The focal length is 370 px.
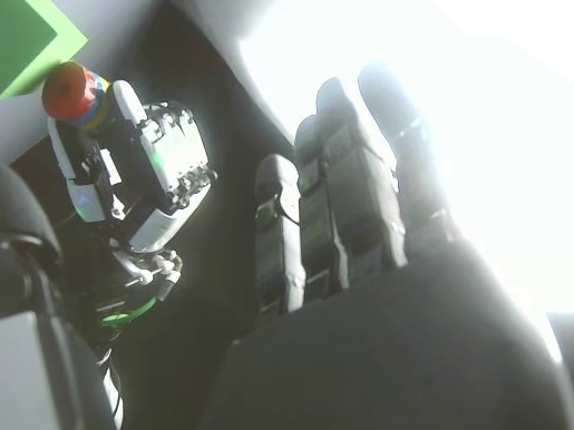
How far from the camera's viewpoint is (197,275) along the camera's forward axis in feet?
2.920

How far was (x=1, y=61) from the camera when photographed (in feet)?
0.808

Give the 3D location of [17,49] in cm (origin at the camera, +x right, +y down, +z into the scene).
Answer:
(-16.6, -10.1, 24.5)

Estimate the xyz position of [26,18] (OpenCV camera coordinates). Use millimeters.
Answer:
(-157, -118, 241)

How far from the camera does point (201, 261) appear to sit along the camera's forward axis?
0.887 metres

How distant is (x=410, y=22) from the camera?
45.8cm

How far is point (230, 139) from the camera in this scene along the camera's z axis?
0.862 meters

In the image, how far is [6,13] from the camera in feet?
0.790

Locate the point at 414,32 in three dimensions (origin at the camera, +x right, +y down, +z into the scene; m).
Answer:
(0.157, -0.224, 0.463)

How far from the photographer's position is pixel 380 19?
0.472 meters

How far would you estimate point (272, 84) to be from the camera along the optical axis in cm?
59.7

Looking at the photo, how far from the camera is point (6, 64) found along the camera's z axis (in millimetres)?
247
